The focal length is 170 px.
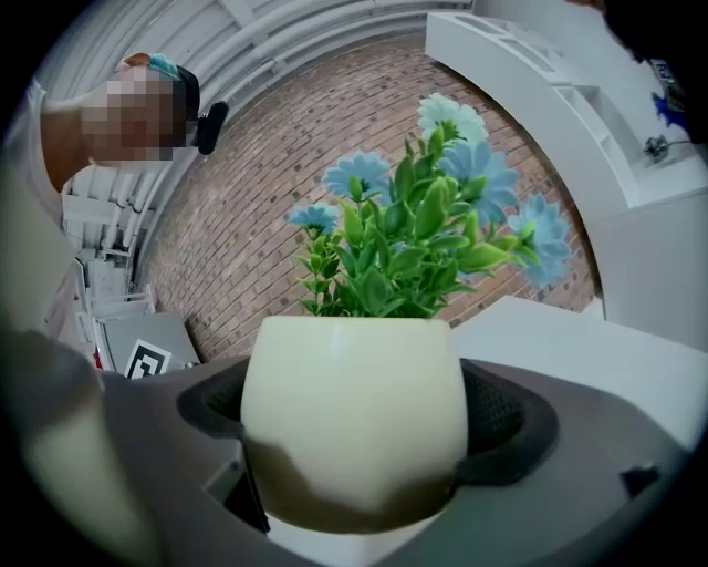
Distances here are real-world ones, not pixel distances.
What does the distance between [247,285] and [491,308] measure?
3.258 feet

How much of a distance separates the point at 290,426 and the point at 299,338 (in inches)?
1.21

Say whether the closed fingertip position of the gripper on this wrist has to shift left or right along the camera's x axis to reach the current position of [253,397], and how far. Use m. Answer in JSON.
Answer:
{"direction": "left", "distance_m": 0.031}

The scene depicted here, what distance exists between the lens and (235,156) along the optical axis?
2.313 feet

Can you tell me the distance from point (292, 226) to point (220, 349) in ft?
2.69

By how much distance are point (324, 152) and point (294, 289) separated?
0.59 m

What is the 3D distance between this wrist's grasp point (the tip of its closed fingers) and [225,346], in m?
1.02

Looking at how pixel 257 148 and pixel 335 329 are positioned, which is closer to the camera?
pixel 335 329

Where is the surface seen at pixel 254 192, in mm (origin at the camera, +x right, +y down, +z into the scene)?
(-474, -431, 675)

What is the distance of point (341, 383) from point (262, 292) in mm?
753

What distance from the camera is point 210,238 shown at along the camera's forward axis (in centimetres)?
75.5

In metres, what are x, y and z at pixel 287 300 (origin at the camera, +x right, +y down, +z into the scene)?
(-0.276, 0.075, 0.660)

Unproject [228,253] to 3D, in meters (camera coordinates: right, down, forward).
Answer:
(-0.635, -0.149, 0.724)

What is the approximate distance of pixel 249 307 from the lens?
0.71 metres

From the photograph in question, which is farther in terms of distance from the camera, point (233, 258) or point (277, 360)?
point (233, 258)

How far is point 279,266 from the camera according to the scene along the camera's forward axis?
66.0 cm

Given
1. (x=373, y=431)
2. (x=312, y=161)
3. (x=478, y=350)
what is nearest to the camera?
(x=373, y=431)

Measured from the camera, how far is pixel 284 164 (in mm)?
637

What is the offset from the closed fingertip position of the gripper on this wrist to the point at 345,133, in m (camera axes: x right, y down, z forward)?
(-0.029, -0.685, 0.466)

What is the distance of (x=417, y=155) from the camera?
0.52 m

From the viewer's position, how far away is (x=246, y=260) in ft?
2.29

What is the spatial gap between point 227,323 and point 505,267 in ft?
4.16

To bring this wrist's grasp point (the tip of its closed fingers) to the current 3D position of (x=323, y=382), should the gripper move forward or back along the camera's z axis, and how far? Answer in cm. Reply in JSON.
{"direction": "back", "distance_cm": 5.8}

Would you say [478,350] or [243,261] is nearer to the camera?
[478,350]

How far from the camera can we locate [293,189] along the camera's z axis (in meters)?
0.63

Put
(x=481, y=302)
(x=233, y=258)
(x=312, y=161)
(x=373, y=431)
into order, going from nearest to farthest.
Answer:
(x=373, y=431) < (x=481, y=302) < (x=312, y=161) < (x=233, y=258)

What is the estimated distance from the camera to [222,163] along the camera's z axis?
72.8 centimetres
